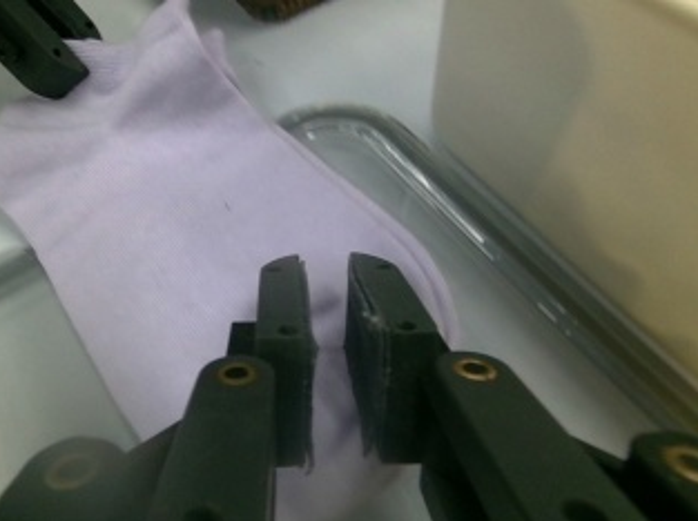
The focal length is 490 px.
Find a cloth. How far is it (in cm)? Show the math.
Position in the image: (159, 192)
Opposite edges: (103, 379), (326, 167)
Apparent size = sqrt((326 - 103)^2 + (379 - 167)^2) = 308 px
Actual size: about 8.6 cm
Depth = focal length * actual size / apparent size = 490 * 8.6 / 308 = 13.7 cm
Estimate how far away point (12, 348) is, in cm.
13.9
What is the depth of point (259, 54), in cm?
19.3
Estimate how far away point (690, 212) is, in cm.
9.3
